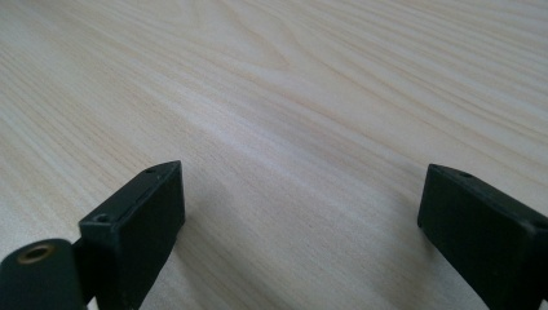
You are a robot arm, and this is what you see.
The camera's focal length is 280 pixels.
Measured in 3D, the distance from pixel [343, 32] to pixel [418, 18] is 0.05 m.
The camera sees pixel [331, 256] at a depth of 0.10 m.
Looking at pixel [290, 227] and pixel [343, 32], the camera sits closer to pixel [290, 227].
